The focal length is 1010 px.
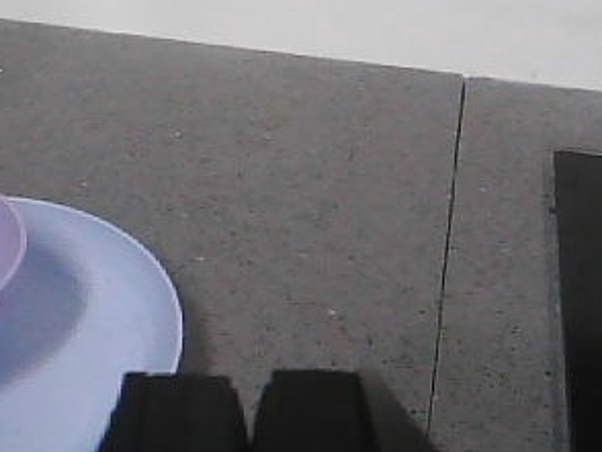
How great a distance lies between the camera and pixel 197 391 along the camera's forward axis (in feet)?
0.36

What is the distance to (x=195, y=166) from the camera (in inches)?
24.82

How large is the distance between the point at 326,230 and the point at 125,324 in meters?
0.14

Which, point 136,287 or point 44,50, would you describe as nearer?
point 136,287

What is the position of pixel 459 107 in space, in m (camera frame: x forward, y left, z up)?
(0.713, -0.110, 0.083)

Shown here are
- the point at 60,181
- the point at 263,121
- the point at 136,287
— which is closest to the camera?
the point at 136,287

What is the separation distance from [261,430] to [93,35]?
715mm

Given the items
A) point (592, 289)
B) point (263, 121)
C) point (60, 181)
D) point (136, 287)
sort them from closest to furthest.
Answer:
point (136, 287) → point (592, 289) → point (60, 181) → point (263, 121)

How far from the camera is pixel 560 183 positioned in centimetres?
63.1

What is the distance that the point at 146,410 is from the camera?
106 mm

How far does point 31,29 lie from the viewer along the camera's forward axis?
0.79 m

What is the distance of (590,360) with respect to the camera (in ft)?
1.64

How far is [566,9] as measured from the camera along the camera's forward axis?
714mm

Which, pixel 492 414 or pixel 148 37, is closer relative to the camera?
pixel 492 414

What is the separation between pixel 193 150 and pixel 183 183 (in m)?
0.04

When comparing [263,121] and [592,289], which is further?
[263,121]

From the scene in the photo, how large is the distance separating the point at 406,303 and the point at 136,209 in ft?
0.55

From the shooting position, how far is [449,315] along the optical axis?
1.724 feet

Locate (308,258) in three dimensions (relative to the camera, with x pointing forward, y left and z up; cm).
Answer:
(55.8, -0.4, -1.8)

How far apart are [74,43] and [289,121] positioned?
0.20 meters

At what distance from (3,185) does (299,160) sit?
0.604 feet

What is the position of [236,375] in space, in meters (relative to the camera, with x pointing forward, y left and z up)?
(0.480, 0.031, -0.070)

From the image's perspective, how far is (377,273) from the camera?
21.72 inches
